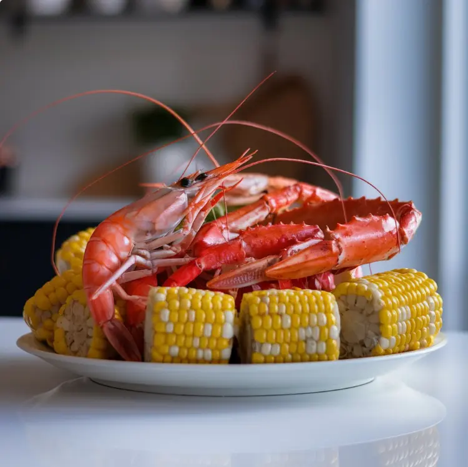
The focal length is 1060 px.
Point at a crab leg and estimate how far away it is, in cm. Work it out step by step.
Position in the image: (244, 250)
Edges: (163, 284), (316, 226)
Size in pixels = √((316 - 163)² + (284 - 226)²) = 164 px
True size ≈ 11.3 cm
Depth = focal length × true size / size in pixels = 1060 × 11.3 / 164 = 73.0 cm
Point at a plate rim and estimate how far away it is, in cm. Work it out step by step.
Position in the image: (219, 368)
Edges: (16, 343), (443, 346)
Size in pixels = √((443 - 16)² + (346 - 343)²) = 427 px
True size ≈ 25.4 cm
Depth = focal length × true size / size in pixels = 1060 × 25.4 / 427 = 63.1 cm
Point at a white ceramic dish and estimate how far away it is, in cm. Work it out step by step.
Position in the image: (228, 373)
Edges: (16, 342), (443, 345)
Size in pixels = √((443 - 16)² + (345 - 342)²) = 427 px
True size ≈ 25.1 cm
Depth = focal length × true size / size in pixels = 1060 × 25.1 / 427 = 62.3 cm
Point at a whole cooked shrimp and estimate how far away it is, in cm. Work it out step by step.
Position in the image: (142, 246)
Edges: (92, 315), (249, 154)
Size in pixels = √((249 - 92)² + (315 - 154)²) = 225 px
True size ≈ 15.0 cm
Depth = focal length × true size / size in pixels = 1060 × 15.0 / 225 = 70.7 cm
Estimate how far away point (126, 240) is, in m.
0.704
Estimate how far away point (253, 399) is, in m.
0.647
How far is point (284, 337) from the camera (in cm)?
63.4
